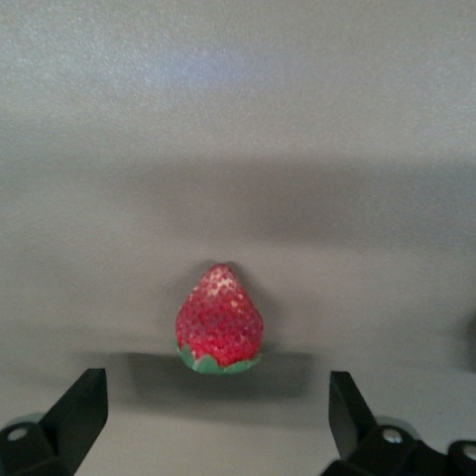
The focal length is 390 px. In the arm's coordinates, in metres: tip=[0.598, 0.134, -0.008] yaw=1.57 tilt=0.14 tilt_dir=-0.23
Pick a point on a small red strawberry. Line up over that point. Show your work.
Small red strawberry: at (219, 322)
Where the gripper would land: (222, 379)
Error right in the image ~ 0.002 m
Error up in the image ~ 0.039 m
Image right, in the arm's axes = (cos(yaw), sin(yaw)) = (cos(1.57), sin(1.57)) = (0.001, 1.000)
Image up, in the arm's axes = (-sin(yaw), cos(yaw)) = (-1.000, 0.001)
Move = error right * image right + error up * image up = 0.002 * (0.001, 1.000) + 0.039 * (-1.000, 0.001) = (-0.039, 0.002) m
Goal = tip + move = (0.598, 0.134) + (-0.039, 0.002) = (0.559, 0.136) m
Length of the move = sqrt((-0.039)**2 + 0.002**2) = 0.039 m
Lined up before the move (within 0.02 m)? 0.039 >= 0.02, so no
